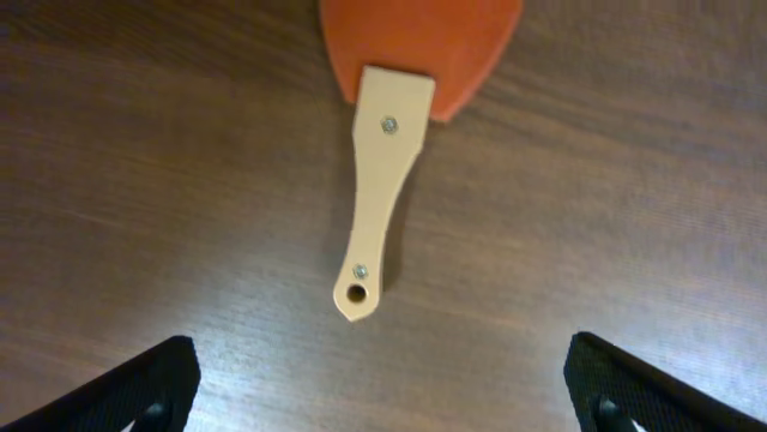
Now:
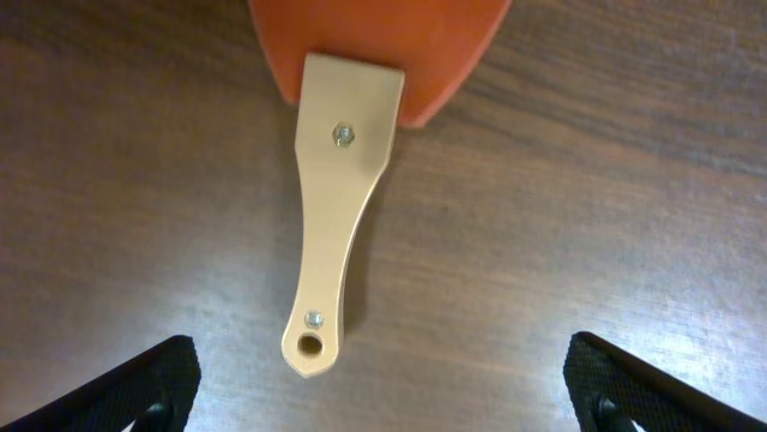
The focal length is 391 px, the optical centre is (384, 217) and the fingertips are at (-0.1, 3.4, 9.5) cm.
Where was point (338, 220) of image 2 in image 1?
[382, 190]
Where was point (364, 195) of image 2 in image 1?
[403, 171]
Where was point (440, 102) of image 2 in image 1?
[460, 102]
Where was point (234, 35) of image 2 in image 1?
[309, 55]
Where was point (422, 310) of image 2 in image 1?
[445, 270]
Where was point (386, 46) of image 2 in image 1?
[422, 61]
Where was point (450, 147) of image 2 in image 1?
[468, 138]
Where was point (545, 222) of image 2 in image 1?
[544, 199]
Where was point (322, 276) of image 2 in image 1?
[369, 236]
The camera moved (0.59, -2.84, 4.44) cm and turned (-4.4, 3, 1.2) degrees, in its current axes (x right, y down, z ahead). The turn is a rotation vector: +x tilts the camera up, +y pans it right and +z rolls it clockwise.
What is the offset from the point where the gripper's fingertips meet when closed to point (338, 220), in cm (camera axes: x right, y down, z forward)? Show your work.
Match in image 1: (382, 190)
Lens distortion: small
With the camera's turn undone = (382, 190) rotated by (4.4, -3, -1.2) degrees = (361, 160)
Disparity in y = 160 − 220 = -60 px
Pixels from centre = 160 − 217 = -57 px
Depth = (focal length × move down − pixels from centre × move ahead) / disparity = (391 × (-2.84) − (-57) × 4.44) / (-60) = (-1110.44 − (-253.08)) / (-60) = -857.36 / (-60) = 14.3 cm
Right of the camera = (x − centre x) × depth / focal length = (338 − 384) × 14.3 / 391 = -1.7 cm
Down from the camera = (y − centre y) × depth / focal length = (220 − 217) × 14.3 / 391 = 0.1 cm
Offset = (right, down, depth) − fingertips = (-1.7, 0.1, 14.3) − (-0.1, 3.4, 9.5) = (-1.6, -3.3, 4.8) cm
Would the fingertips close on that exact spot? no
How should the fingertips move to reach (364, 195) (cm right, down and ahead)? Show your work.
Match in image 1: (403, 171)
Lens distortion: small
With the camera's turn undone = (403, 171) rotated by (4.4, -3, -1.2) degrees = (381, 140)
Disparity in y = 140 − 195 = -55 px
Pixels from centre = 140 − 217 = -77 px
Depth = (focal length × move down − pixels from centre × move ahead) / disparity = (391 × (-2.84) − (-77) × 4.44) / (-55) = (-1110.44 − (-341.88)) / (-55) = -768.56 / (-55) = 14.0 cm
Right of the camera = (x − centre x) × depth / focal length = (364 − 384) × 14.0 / 391 = -0.7 cm
Down from the camera = (y − centre y) × depth / focal length = (195 − 217) × 14.0 / 391 = -0.8 cm
Offset = (right, down, depth) − fingertips = (-0.7, -0.8, 14.0) − (-0.1, 3.4, 9.5) = (-0.6, -4.2, 4.5) cm
Would the fingertips close on that exact spot? no
